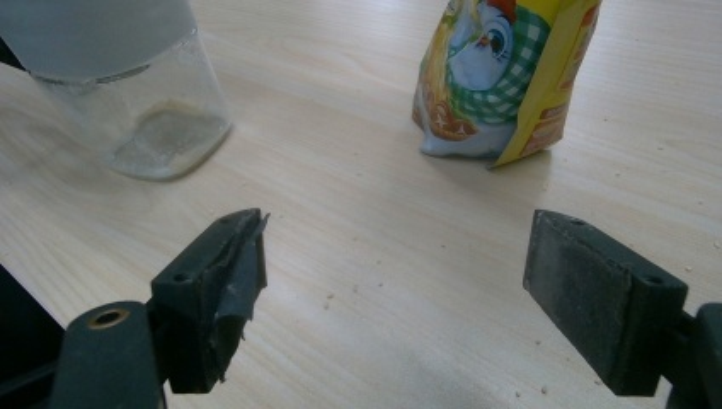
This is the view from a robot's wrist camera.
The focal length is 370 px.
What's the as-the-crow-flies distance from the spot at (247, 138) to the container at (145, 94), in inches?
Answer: That's roughly 2.6 inches.
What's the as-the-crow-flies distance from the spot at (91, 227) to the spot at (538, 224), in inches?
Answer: That's roughly 8.7 inches.
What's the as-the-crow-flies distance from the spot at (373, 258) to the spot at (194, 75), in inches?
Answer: That's roughly 5.3 inches.
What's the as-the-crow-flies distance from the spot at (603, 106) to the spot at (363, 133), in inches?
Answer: That's roughly 6.0 inches.
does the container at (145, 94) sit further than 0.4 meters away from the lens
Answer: no
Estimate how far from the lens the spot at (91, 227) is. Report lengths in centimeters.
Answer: Roughly 20.1 centimeters from the viewpoint.
